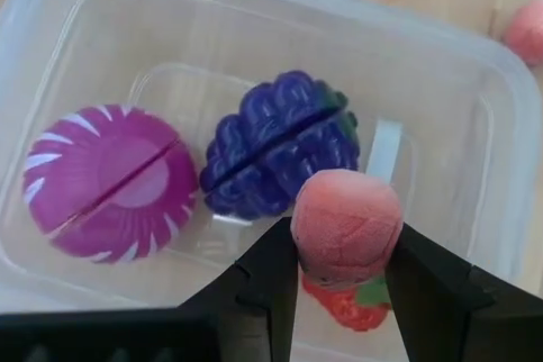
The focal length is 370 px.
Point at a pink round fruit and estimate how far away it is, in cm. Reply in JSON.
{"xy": [346, 226], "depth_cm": 8.4}
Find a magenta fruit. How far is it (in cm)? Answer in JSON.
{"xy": [108, 183], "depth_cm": 11.1}
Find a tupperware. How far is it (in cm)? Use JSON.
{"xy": [513, 93], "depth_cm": 12.2}
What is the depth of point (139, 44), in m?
0.165
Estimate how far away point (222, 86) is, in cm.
16.6
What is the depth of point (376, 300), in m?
0.123
